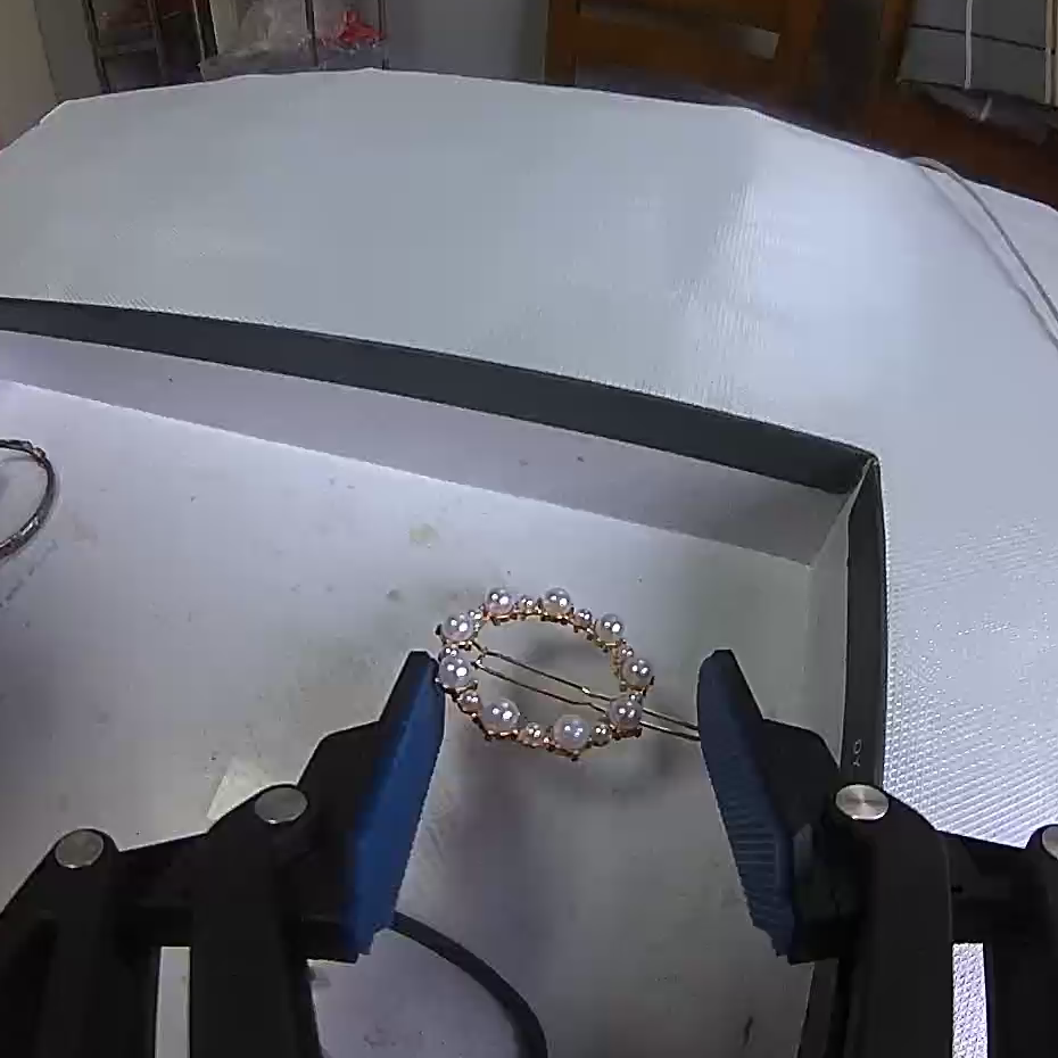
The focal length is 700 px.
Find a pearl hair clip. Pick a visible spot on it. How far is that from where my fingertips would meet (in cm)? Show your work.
Where the fingertips would meet: pixel (570, 696), depth ≈ 12.9 cm
Pearl hair clip: pixel (627, 713), depth ≈ 13.0 cm
Forward = object depth − fingertip depth = 13.0 − 12.9 = 0.1 cm
Right of the fingertips ≈ 1.1 cm
Down from the fingertips ≈ 0.4 cm
Straight-line distance = √(forward² + right² + down²) = √(0.1² + 1.1² + 0.4²) = 1.2 cm
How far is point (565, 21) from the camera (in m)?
0.877
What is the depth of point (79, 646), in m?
0.141
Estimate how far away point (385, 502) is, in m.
0.172
